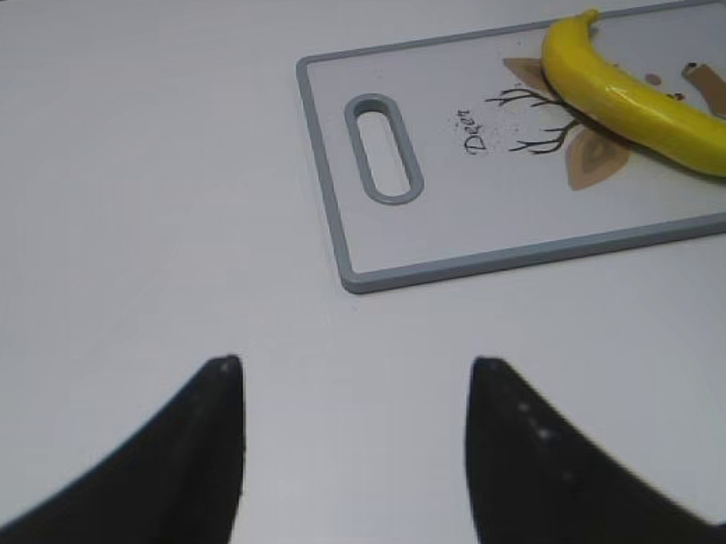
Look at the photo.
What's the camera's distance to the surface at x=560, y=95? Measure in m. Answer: 0.482 m
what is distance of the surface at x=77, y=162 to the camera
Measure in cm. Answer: 47.6 cm
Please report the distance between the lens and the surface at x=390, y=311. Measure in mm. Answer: 400 mm
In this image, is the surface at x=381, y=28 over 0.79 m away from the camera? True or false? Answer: false
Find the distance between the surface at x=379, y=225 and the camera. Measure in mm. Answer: 430 mm
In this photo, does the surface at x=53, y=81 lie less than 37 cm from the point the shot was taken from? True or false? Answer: false
